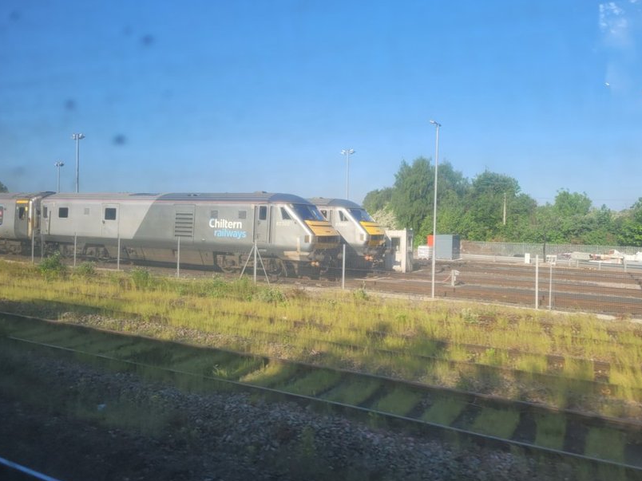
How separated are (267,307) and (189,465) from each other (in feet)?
32.3

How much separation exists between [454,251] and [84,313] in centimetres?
2912

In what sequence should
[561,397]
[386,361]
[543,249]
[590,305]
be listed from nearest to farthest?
[561,397]
[386,361]
[590,305]
[543,249]

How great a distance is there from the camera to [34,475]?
16.2 ft

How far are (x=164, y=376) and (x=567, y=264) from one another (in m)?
34.0

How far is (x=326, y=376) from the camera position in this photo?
882 centimetres

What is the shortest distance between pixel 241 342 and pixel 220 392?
3.20 metres

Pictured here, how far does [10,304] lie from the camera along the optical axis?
15.1 m

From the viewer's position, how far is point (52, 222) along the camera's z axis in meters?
28.8

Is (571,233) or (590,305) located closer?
(590,305)

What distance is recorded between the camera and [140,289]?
60.6ft

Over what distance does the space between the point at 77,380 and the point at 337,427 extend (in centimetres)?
417

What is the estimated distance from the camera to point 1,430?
20.6 feet

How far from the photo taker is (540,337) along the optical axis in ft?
40.1

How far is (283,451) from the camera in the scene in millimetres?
5942

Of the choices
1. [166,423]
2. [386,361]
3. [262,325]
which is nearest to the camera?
[166,423]

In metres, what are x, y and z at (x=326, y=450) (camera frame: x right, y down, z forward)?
(0.06, 2.23, 5.97)

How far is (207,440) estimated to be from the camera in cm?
620

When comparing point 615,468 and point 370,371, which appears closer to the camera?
point 615,468

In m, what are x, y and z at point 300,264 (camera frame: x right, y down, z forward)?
(-0.80, 0.95, 22.22)

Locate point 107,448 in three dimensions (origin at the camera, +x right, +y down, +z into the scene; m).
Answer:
(-2.19, 2.14, 5.83)

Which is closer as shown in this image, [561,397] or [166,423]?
[166,423]

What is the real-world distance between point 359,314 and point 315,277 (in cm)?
805
